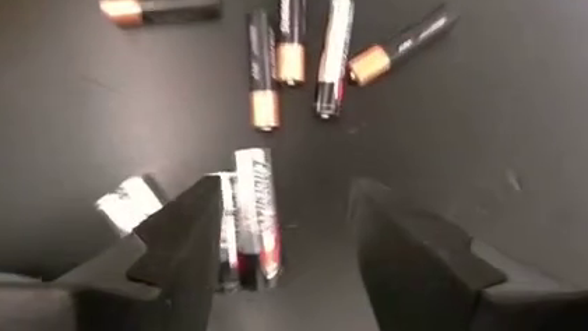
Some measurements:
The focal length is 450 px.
The pale battery near (253, 232) lies roughly 6.0 cm from the fingertips.
The loose batteries near (284, 42) appears at a camera distance of 16.6 cm.
In the wrist view, the vertical jog that puts the tool tip in line with the loose batteries near (284, 42) is 2.6 cm up.
